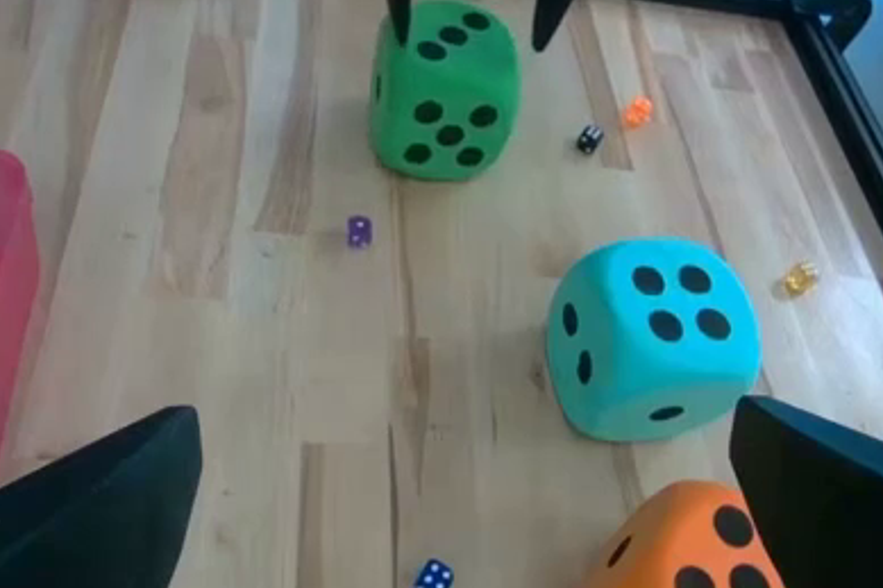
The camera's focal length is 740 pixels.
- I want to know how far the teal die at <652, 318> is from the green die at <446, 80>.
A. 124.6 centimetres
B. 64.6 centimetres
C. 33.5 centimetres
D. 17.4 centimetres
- D
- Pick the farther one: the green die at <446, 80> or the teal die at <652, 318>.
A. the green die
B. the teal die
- A
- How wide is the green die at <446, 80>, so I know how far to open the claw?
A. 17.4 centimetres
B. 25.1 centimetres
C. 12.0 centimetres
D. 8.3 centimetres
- D
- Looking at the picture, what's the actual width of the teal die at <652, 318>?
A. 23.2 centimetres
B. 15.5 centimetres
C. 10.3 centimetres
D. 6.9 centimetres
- C
